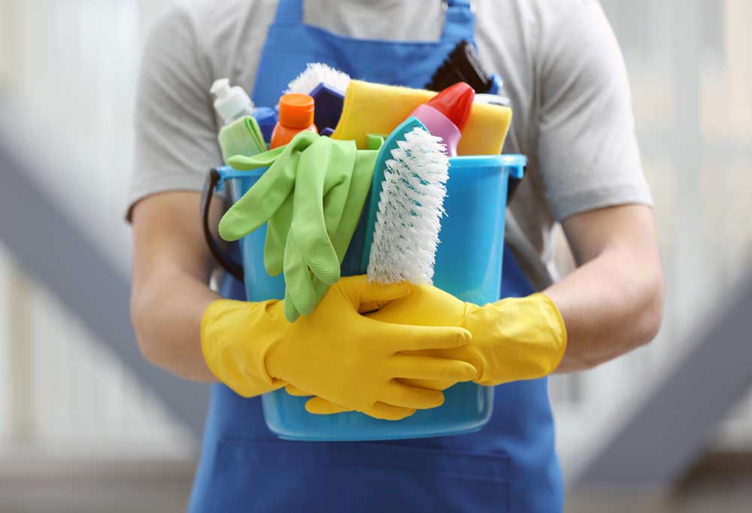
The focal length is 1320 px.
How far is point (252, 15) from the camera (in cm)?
150.1
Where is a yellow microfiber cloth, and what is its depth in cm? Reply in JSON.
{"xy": [402, 103], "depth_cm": 122.1}
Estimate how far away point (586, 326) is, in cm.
129.9
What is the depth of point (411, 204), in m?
1.119
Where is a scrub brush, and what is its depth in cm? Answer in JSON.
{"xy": [408, 206], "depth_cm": 111.7}
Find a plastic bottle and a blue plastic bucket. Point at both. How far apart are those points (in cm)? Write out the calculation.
Plastic bottle: at (236, 121), depth ≈ 122.9 cm
Blue plastic bucket: at (452, 274), depth ≈ 123.0 cm
Gap across the image ≈ 24.6 cm
Depth gap = 123.0 - 122.9 = 0.1 cm
Straight-line distance = √(gap across the image² + depth gap²) = √(24.6² + 0.1²) = 24.6 cm
